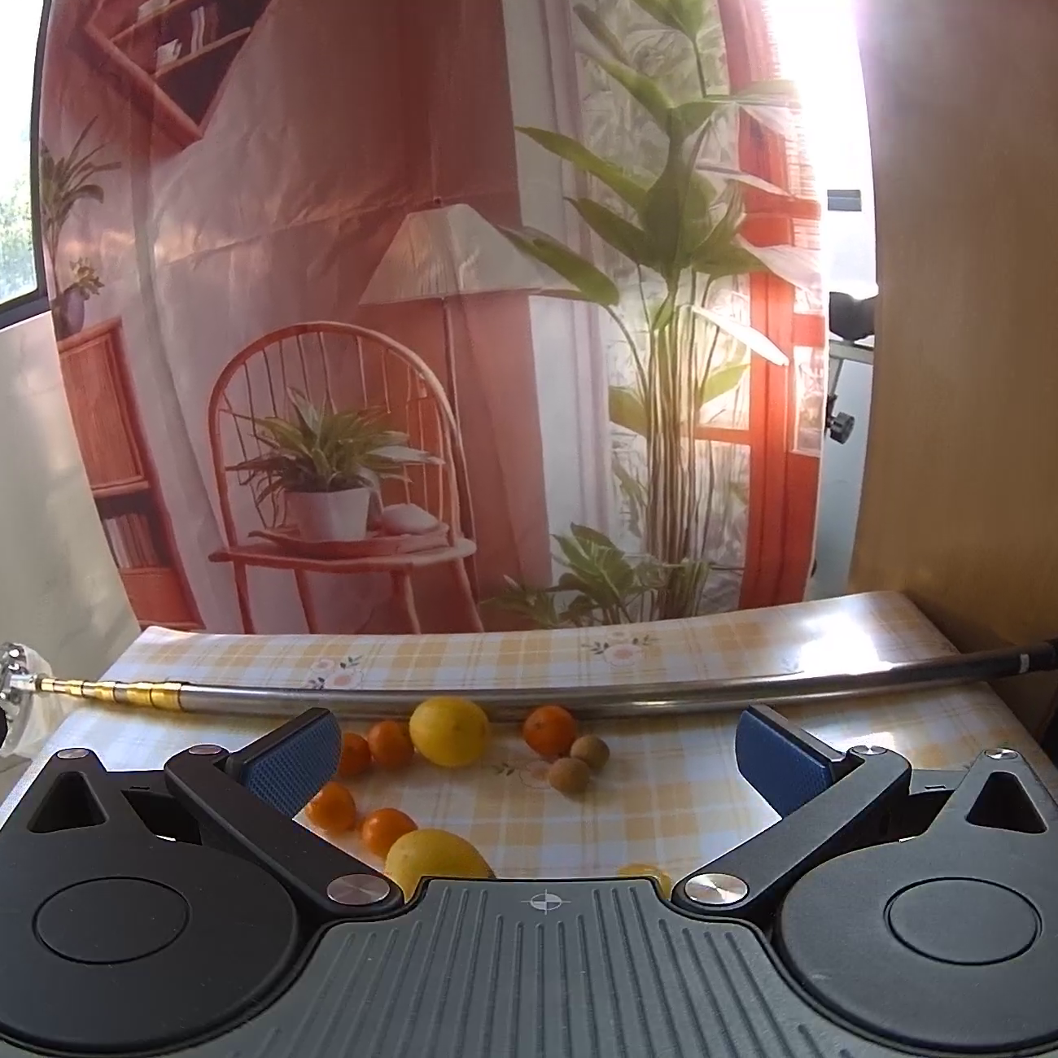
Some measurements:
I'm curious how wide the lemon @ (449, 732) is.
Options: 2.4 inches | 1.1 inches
2.4 inches
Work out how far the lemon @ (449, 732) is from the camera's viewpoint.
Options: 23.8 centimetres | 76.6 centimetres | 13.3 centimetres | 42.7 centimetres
42.7 centimetres
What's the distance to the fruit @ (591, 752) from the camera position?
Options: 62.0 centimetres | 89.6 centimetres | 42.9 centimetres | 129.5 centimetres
42.9 centimetres
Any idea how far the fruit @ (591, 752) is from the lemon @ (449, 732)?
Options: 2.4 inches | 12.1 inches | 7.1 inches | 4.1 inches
4.1 inches
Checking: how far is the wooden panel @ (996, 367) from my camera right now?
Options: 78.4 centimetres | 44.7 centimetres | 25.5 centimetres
44.7 centimetres
